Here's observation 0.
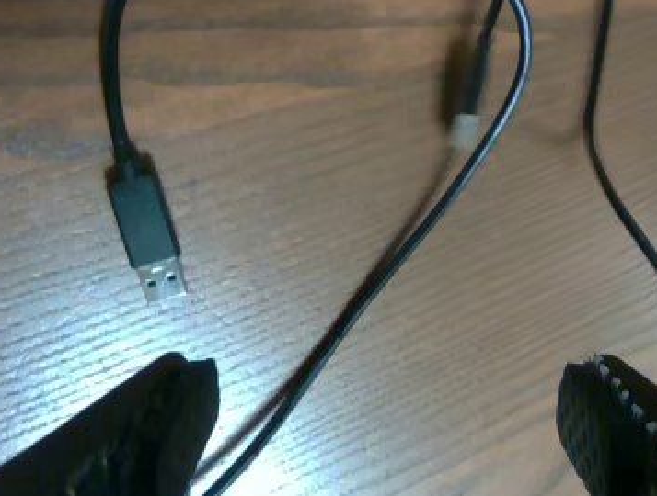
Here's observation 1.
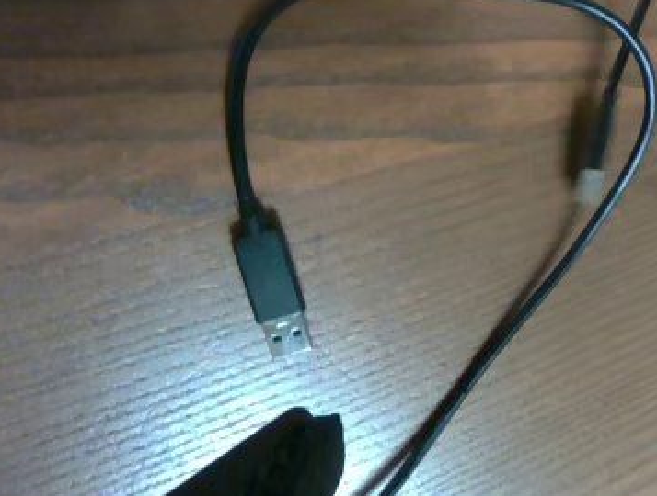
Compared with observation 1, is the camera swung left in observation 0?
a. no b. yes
a. no
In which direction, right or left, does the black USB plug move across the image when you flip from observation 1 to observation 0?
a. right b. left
b. left
